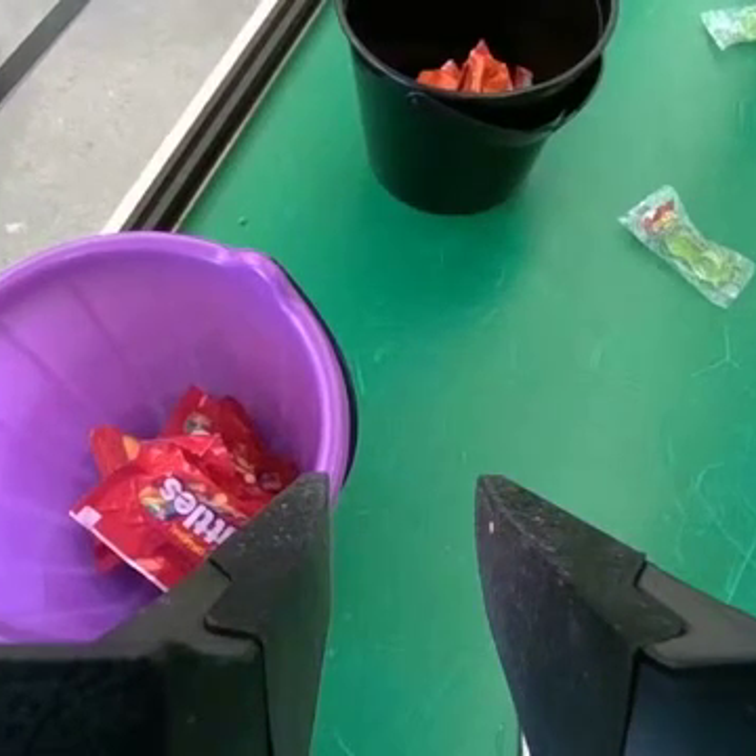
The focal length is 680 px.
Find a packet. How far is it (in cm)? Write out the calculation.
Location: (708, 263)
Edge pixels: (642, 201), (741, 292)
Apparent size = √((741 - 642)² + (292 - 201)²) = 134 px
Actual size ≈ 8.2 cm
Distance from the camera = focal length · actual size / apparent size = 680 · 8.2 / 134 = 41.6 cm
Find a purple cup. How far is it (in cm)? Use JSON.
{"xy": [135, 316], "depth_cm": 30.7}
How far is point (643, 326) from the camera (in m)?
0.401
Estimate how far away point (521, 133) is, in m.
0.348
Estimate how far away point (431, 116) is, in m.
0.340
